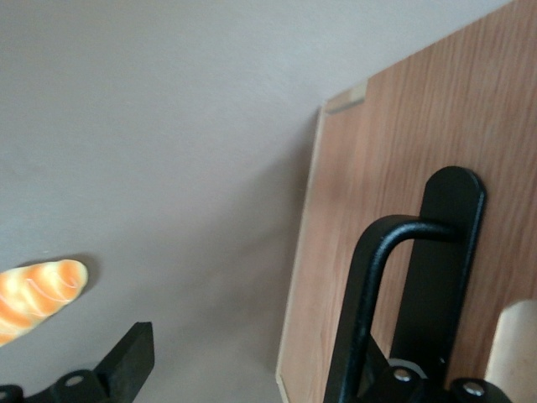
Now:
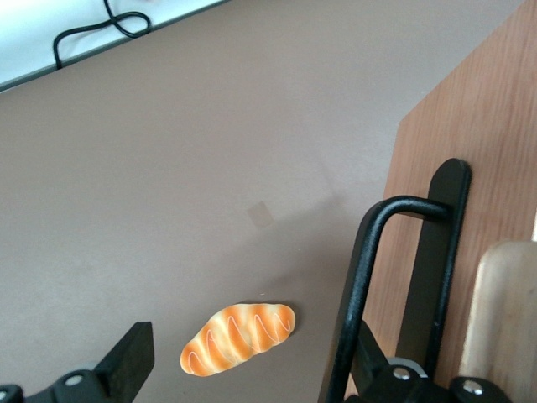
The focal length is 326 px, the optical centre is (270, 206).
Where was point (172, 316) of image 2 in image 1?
out of view
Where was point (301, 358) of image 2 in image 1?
[106, 308]
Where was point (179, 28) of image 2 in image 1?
out of view
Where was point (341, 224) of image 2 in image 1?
[124, 159]
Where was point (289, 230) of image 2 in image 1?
[61, 174]
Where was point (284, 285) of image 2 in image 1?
[70, 238]
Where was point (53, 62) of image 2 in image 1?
out of view
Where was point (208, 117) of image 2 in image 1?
out of view
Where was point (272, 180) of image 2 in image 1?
[23, 115]
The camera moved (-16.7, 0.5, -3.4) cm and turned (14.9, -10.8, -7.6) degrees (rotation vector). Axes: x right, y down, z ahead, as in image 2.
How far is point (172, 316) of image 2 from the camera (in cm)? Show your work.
Match in image 1: out of view, so can't triangulate
Estimated depth ≈ 37.9 cm
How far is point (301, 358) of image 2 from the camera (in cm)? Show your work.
Match in image 1: (106, 308)
Lens distortion: small
Without the rotation = (106, 308) rotated by (-14.9, 10.8, 7.6) degrees = (146, 378)
Shift in x = 146 − 301 = -155 px
Pixels from centre = 146 − 270 = -124 px
Depth = (focal length × move right − pixels from centre × move ahead) / shift = (326 × (-16.7) − (-124) × (-3.4)) / (-155) = (-5444.2 − 421.6) / (-155) = -5865.8 / (-155) = 37.8 cm
